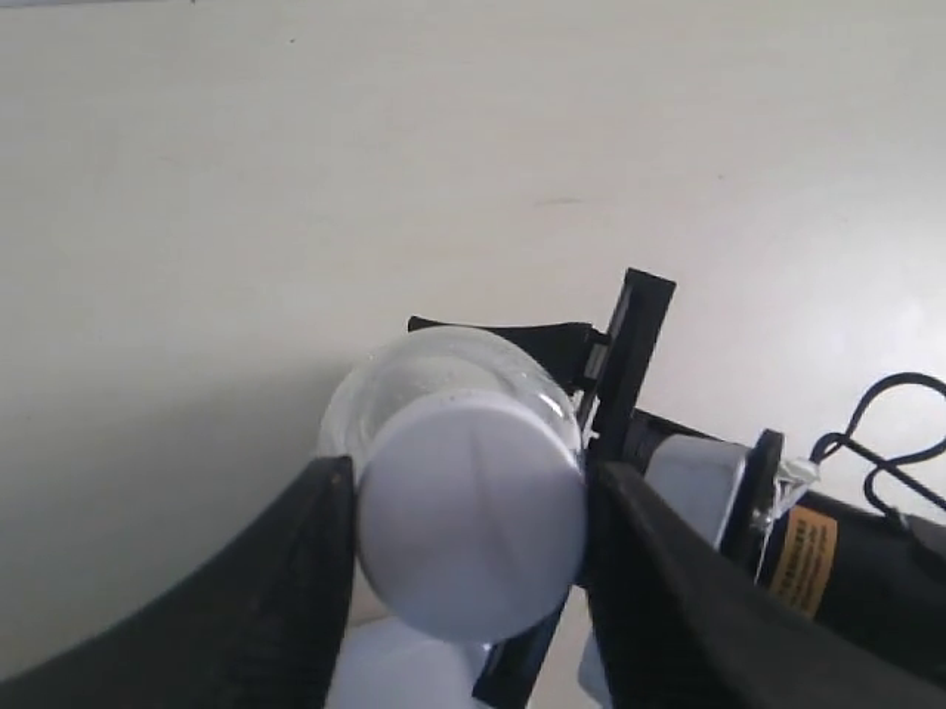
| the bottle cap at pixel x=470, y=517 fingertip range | 1.8 centimetres |
